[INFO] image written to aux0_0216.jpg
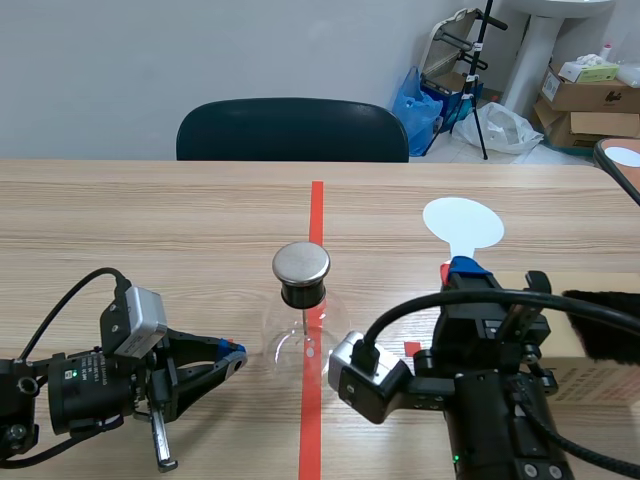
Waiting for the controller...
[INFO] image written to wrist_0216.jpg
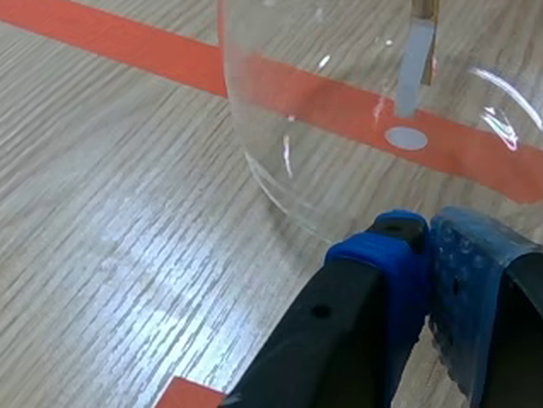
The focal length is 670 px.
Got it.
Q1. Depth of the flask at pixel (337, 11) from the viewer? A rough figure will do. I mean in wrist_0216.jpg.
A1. 23 cm

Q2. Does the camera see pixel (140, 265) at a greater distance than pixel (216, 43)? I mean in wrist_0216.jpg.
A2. No

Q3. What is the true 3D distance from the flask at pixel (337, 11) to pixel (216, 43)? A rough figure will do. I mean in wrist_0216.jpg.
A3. 4 cm

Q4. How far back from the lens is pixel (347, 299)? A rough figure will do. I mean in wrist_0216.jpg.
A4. 9 cm

